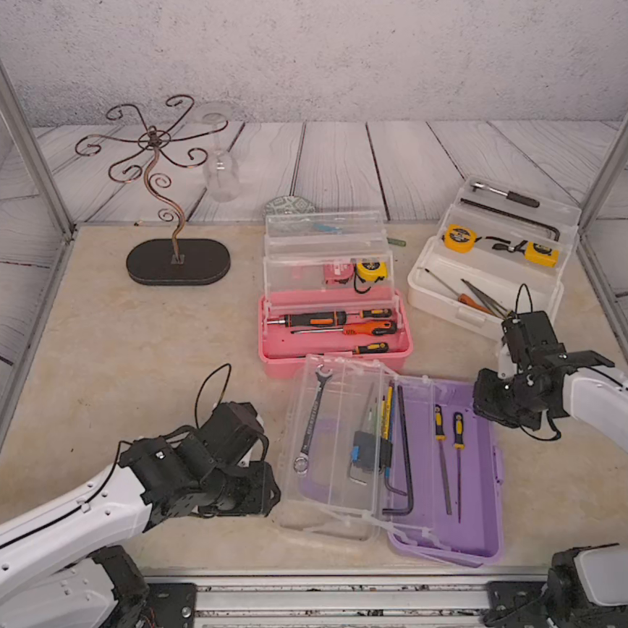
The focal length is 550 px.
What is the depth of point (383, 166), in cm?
116.3
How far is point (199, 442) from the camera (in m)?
0.63
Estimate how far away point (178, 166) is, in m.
0.86
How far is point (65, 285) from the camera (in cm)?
114.0
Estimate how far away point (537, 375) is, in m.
0.66
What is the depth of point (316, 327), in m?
1.04
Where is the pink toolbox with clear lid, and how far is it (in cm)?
(328, 288), 102.9 cm
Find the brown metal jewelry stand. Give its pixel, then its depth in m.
(172, 262), 1.144 m
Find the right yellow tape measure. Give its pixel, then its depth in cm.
(542, 255), 104.9 cm
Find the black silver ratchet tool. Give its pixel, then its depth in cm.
(478, 184), 113.6 cm
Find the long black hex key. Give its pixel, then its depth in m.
(556, 232), 1.059 m
